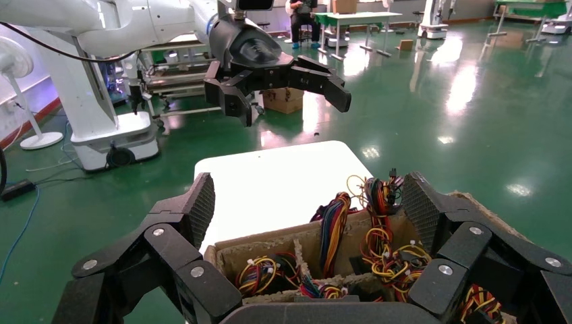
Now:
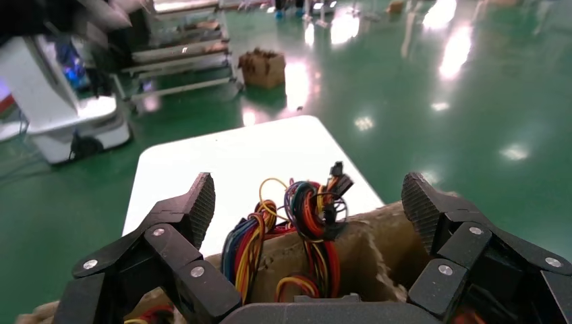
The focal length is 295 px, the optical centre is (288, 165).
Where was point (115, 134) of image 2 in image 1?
[146, 148]
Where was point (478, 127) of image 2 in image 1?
[483, 160]
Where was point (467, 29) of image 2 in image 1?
[473, 69]
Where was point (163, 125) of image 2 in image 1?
[188, 142]
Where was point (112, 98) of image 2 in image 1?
[147, 115]
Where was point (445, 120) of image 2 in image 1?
[452, 153]
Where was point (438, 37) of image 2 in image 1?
[445, 75]
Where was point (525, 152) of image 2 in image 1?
[530, 188]
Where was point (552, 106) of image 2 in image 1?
[553, 145]
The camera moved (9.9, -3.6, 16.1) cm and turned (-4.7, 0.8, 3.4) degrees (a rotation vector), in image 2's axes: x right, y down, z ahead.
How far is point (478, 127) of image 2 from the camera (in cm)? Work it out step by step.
In image 1: (483, 160)
Lens distortion: small
Corrected for the turn = (483, 160) rotated by (4.7, -0.8, -3.4) degrees = (477, 124)
Shift in y = 124 - 127 = -3 px, too small to triangulate
Depth by eye ~ 213.0 cm
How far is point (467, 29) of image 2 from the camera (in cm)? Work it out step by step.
In image 1: (473, 69)
Lens distortion: small
Corrected for the turn = (473, 69) rotated by (4.7, -0.8, -3.4) degrees = (466, 31)
Shift in y = 31 - 29 = 2 px, too small to triangulate
Depth by eye ~ 410.0 cm
